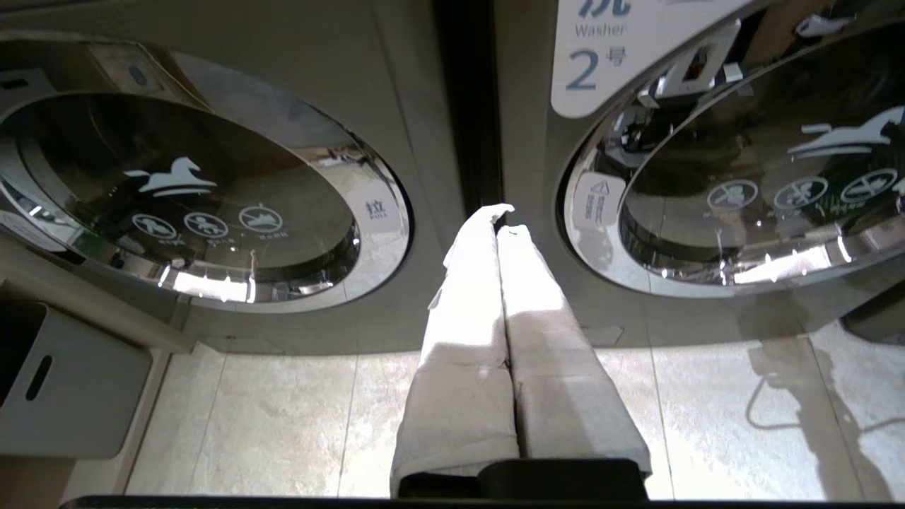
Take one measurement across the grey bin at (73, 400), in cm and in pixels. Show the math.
Physical span ≈ 28.1 cm
Edges: (73, 457), (75, 319)
Span in the image = √((75 − 73)² + (457 − 319)²) = 138 px
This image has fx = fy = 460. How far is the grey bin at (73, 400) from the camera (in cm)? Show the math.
Distance = focal length × physical span ÷ span in the image = 460 × 28.1 ÷ 138 = 93.7 cm
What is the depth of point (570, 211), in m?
0.575
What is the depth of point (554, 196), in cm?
55.5
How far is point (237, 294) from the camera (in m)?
0.795
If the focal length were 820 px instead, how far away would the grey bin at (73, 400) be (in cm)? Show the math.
Distance = focal length × physical span ÷ span in the image = 820 × 28.1 ÷ 138 = 167.0 cm
